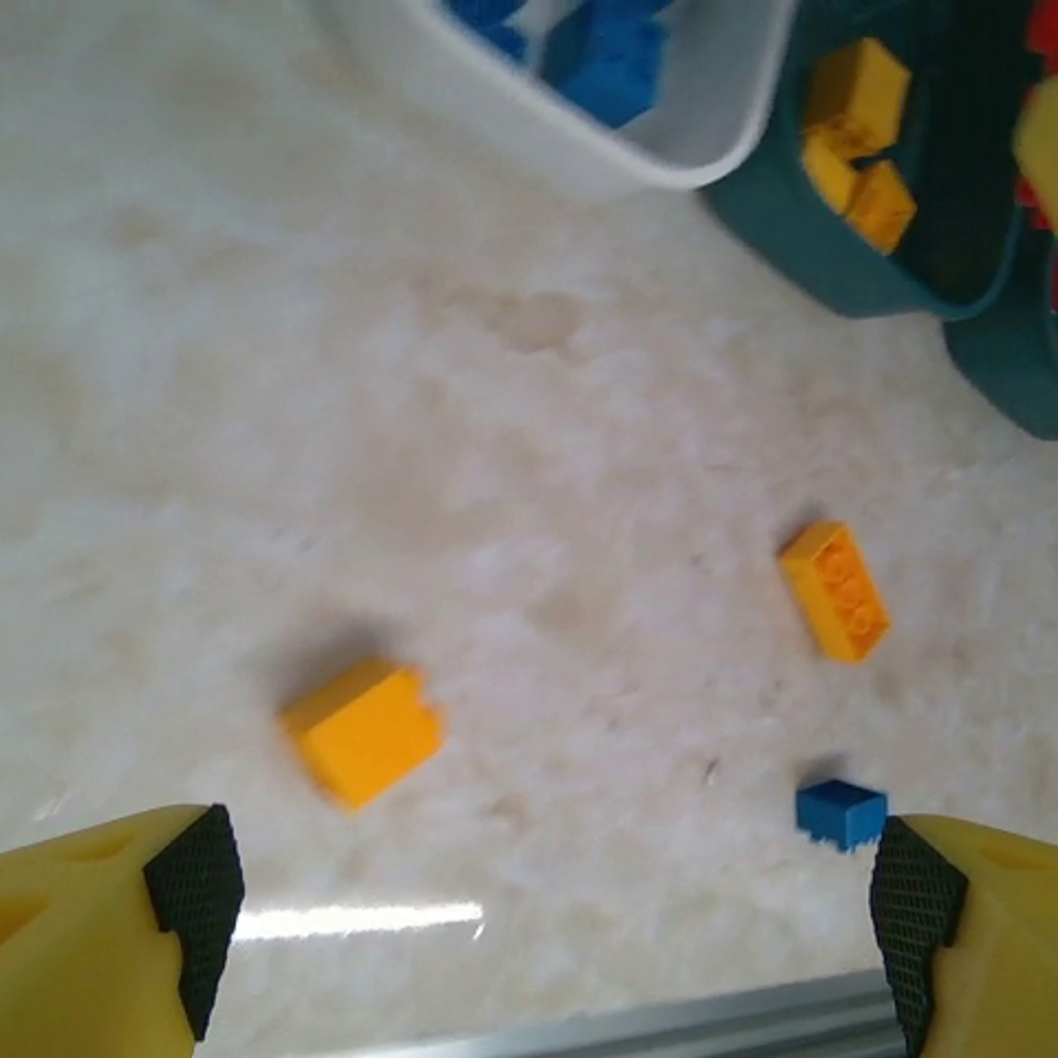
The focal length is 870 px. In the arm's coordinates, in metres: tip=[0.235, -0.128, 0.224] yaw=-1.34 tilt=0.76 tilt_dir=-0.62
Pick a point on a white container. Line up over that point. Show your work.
White container: pixel (704, 126)
Spot straight below the gripper: (159, 652)
Gap right in the image: about 0.182 m
Gap up in the image: about 0.196 m
Image right, in the arm's axes = (cos(yaw), sin(yaw)) = (cos(-1.34), sin(-1.34)) = (0.229, -0.973)
Image up, in the arm's axes = (-sin(yaw), cos(yaw)) = (0.973, 0.229)
Move = gap right * image right + gap up * image up = 0.182 * (0.229, -0.973) + 0.196 * (0.973, 0.229) = (0.232, -0.132) m
New position = tip + move = (0.235, -0.128) + (0.232, -0.132) = (0.467, -0.260) m
Length of the move = sqrt(0.232^2 + (-0.132)^2) = 0.267 m
Already lined up (within 0.02 m)? 0.267 >= 0.02, so no
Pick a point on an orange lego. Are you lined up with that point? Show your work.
Orange lego: pixel (825, 574)
Spot straight below the gripper: (159, 652)
Gap right in the image: about 0.284 m
Gap up in the image: about 0.023 m
Image right, in the arm's axes = (cos(yaw), sin(yaw)) = (cos(-1.34), sin(-1.34)) = (0.229, -0.973)
Image up, in the arm's axes = (-sin(yaw), cos(yaw)) = (0.973, 0.229)
Move = gap right * image right + gap up * image up = 0.284 * (0.229, -0.973) + 0.023 * (0.973, 0.229) = (0.087, -0.271) m
New position = tip + move = (0.235, -0.128) + (0.087, -0.271) = (0.322, -0.399) m
Length of the move = sqrt(0.087^2 + (-0.271)^2) = 0.285 m
Lined up (within 0.02 m)? 0.285 >= 0.02, so no
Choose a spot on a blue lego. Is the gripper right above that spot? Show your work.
Blue lego: pixel (840, 814)
Spot straight below the gripper: (159, 652)
Gap right in the image: about 0.292 m
Gap up in the image: about -0.091 m
Image right, in the arm's axes = (cos(yaw), sin(yaw)) = (cos(-1.34), sin(-1.34)) = (0.229, -0.973)
Image up, in the arm's axes = (-sin(yaw), cos(yaw)) = (0.973, 0.229)
Move = gap right * image right + gap up * image up = 0.292 * (0.229, -0.973) + (-0.091) * (0.973, 0.229) = (-0.022, -0.305) m
New position = tip + move = (0.235, -0.128) + (-0.022, -0.305) = (0.213, -0.433) m
Length of the move = sqrt((-0.022)^2 + (-0.305)^2) = 0.306 m
Lined up (within 0.02 m)? 0.306 >= 0.02, so no
